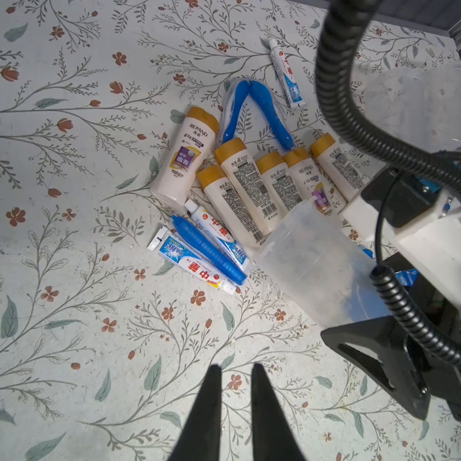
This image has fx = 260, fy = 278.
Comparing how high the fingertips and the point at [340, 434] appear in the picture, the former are higher.
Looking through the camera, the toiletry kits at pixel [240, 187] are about 30.6 centimetres away.
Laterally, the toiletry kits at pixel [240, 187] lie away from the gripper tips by 0.9 centimetres to the right.
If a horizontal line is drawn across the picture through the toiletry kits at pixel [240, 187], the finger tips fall below it.
